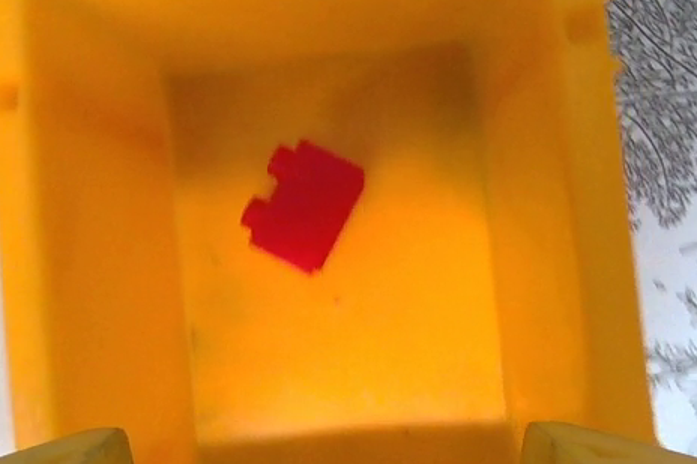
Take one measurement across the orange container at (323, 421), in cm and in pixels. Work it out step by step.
Actual size ~ 11.9 cm
Edge pixels: (3, 278), (625, 213)
Apparent size = sqrt((625 - 3)**2 + (278 - 213)**2) = 625 px
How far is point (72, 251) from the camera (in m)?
0.13
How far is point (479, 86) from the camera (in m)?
0.18
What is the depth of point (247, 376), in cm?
18.6
